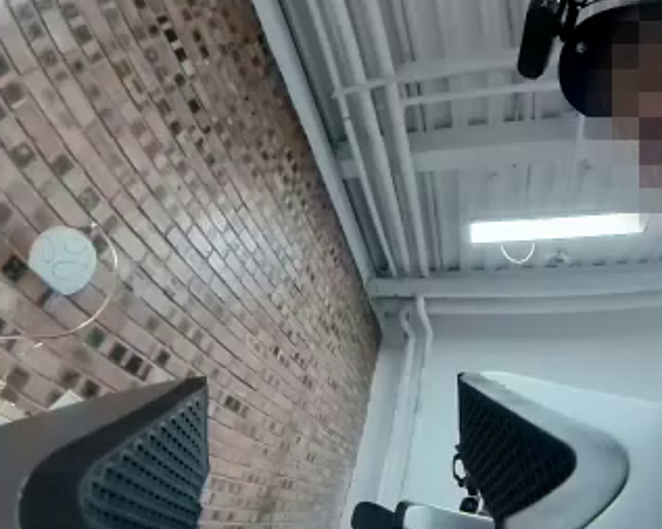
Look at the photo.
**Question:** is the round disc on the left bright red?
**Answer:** No, it's pale, close to white.

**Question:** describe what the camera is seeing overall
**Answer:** The camera is tilted so a patterned brick surface fills the left side, with a white ceiling with pipes and beams at upper right and a pale wall below it. Two gripper fingers with dark textured pads come in from the bottom. A round pale disc sits on the left near a thin curved line, and part of a person, pixelated, shows at the top right.

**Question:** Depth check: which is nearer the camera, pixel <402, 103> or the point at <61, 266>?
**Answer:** the point at <61, 266>

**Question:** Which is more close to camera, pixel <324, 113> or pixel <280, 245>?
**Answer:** pixel <280, 245>

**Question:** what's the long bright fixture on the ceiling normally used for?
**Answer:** It's normally used to light up the room.

